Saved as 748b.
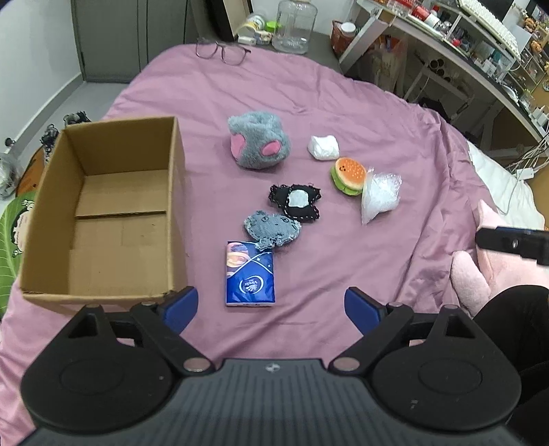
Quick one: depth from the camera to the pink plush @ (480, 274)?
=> 31.9 centimetres
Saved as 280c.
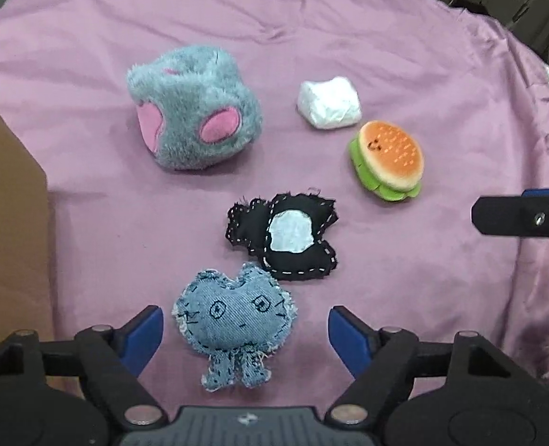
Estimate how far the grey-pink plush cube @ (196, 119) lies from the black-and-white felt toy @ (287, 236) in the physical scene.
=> 8.6 centimetres
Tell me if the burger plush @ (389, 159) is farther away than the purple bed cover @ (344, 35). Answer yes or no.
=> no
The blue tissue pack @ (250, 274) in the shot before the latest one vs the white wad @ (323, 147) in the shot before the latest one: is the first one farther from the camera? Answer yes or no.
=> no
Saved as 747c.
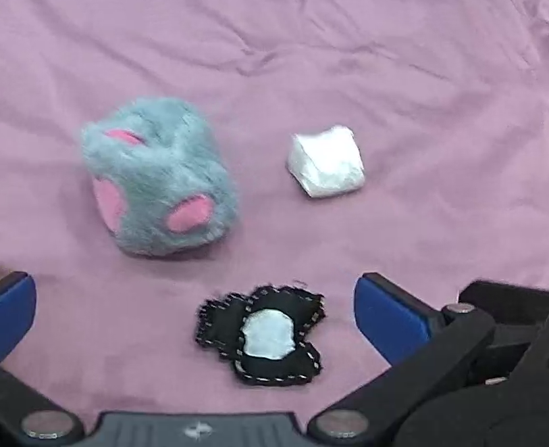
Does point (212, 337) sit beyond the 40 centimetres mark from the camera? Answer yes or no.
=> no
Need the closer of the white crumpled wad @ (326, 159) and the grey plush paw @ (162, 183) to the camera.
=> the grey plush paw
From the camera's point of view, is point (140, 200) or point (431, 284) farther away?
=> point (431, 284)
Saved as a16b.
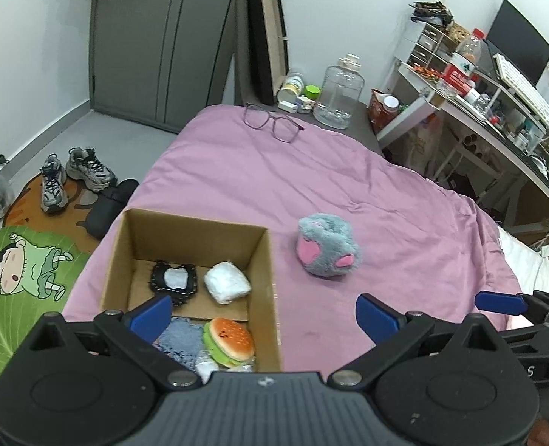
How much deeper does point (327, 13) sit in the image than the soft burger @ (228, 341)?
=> 57.2 centimetres
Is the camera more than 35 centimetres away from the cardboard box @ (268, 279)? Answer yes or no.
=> no
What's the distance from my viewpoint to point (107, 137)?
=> 115.3 centimetres
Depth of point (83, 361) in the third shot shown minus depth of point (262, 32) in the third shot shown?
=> -14.5 centimetres
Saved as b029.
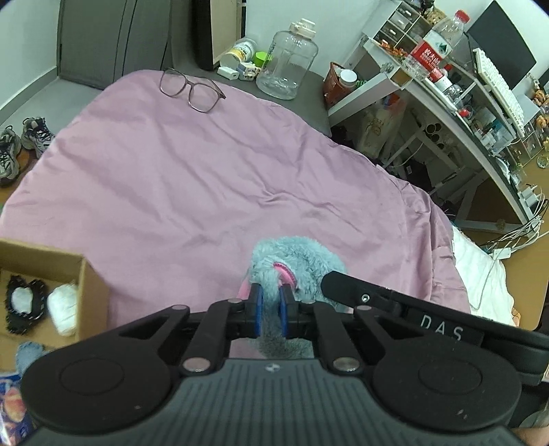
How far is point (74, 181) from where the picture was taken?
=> 25.3 centimetres
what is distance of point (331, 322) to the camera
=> 8.5 centimetres
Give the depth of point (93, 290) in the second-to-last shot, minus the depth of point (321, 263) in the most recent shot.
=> 11.2 centimetres
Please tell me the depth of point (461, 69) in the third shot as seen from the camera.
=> 41.6 centimetres
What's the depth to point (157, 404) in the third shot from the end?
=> 24.7 centimetres
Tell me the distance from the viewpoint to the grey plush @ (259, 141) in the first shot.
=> 31.5 centimetres
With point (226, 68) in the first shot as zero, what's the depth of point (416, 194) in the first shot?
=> -7.8 centimetres
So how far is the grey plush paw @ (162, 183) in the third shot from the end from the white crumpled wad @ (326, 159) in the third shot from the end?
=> 11.4 centimetres
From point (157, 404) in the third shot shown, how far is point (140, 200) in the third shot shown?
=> 10.8 centimetres
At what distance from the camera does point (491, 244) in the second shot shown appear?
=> 24.6 centimetres
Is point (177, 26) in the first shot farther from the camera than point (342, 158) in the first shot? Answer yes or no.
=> yes
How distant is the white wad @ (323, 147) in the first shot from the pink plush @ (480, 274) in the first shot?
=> 34.5 centimetres
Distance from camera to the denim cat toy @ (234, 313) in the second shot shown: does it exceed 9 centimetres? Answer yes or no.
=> yes
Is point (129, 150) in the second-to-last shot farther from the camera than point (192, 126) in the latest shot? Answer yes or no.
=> yes
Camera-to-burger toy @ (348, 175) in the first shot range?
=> 34.3 centimetres
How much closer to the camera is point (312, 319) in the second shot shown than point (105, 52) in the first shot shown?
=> 71.8 centimetres
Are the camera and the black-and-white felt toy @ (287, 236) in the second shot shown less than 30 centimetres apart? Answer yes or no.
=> yes
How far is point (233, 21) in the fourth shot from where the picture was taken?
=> 89.9 centimetres
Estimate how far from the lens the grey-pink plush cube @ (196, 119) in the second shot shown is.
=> 19.1 centimetres
